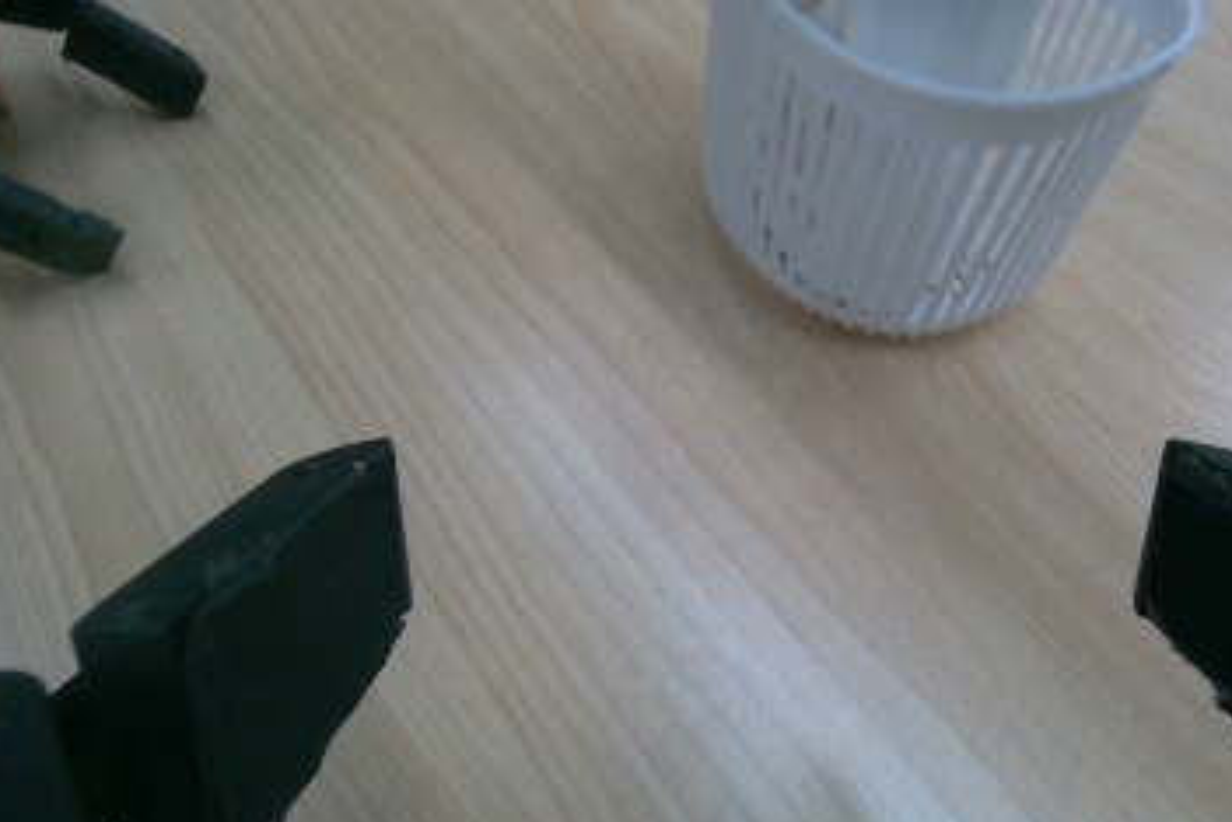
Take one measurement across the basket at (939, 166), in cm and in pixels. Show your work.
True size ≈ 11.2 cm
Edge pixels: (705, 167), (1107, 167)
Apparent size = 1107 − 705 = 402 px
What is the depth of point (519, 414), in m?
0.218
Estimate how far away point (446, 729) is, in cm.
17.1
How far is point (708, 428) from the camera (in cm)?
21.7
